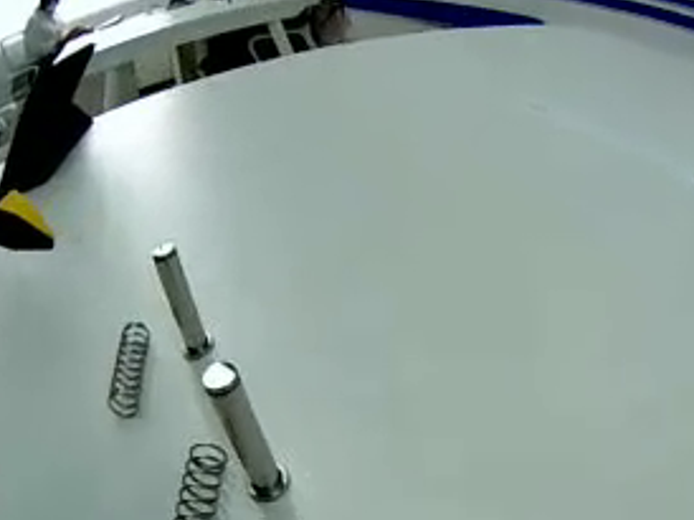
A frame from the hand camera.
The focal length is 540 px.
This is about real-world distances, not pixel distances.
From point (148, 67) to point (619, 102) it is 172 in.
Point (596, 384) has a depth from the camera of 8 in.
The distance from point (454, 100) to point (596, 384) is 16 in.
Comparing point (454, 100) and point (165, 488), the smaller distance from the camera belongs to point (165, 488).
Point (67, 285) lies at roughly 13 in from the camera.
Measured from the camera, the farther of point (619, 102) and point (148, 67) is point (148, 67).
distance from point (165, 488) to point (262, 287) is roughly 5 in
Point (262, 287) sits 12 in from the camera.
